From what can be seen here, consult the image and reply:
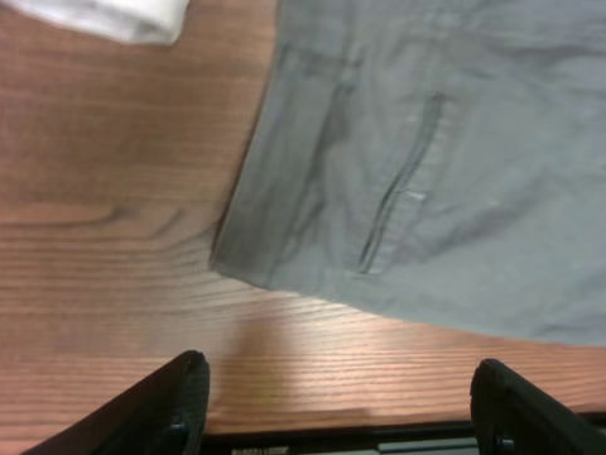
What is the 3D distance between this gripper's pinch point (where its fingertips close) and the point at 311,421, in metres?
0.300

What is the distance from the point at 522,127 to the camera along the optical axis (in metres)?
0.267

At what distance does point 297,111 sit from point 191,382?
7.89 inches

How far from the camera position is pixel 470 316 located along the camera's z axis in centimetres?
32.7

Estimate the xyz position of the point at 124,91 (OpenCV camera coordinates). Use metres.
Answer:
(-0.103, -0.079, 0.249)

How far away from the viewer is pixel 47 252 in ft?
0.940

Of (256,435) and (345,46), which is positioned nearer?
(345,46)

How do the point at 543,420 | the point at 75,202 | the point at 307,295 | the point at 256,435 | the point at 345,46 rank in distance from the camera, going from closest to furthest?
the point at 543,420, the point at 345,46, the point at 75,202, the point at 307,295, the point at 256,435

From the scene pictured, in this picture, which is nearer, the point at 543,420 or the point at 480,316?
the point at 543,420

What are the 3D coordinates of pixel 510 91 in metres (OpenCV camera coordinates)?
(0.137, -0.090, 0.257)

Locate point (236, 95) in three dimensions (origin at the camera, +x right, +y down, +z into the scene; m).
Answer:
(-0.039, -0.080, 0.252)

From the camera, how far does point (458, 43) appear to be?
0.245m

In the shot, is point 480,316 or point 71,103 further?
point 480,316

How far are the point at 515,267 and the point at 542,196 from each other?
6.0 cm

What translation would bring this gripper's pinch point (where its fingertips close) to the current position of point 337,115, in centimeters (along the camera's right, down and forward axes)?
(1.4, -10.5, 16.5)

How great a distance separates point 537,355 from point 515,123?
215 mm

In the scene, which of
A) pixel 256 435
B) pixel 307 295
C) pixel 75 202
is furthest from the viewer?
pixel 256 435

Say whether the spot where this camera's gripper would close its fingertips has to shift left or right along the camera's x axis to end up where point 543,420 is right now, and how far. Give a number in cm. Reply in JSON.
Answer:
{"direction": "right", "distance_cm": 3.0}

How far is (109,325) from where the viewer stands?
0.311m

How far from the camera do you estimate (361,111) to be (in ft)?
0.850

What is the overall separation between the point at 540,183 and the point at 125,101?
28.3cm

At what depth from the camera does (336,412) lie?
359 millimetres

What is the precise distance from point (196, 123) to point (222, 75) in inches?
1.31

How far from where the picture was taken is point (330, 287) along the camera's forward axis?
30.9 centimetres

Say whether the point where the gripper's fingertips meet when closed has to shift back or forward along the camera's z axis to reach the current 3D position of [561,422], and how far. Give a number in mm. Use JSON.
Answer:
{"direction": "back", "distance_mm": 35}

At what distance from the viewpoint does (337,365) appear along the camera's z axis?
13.32 inches
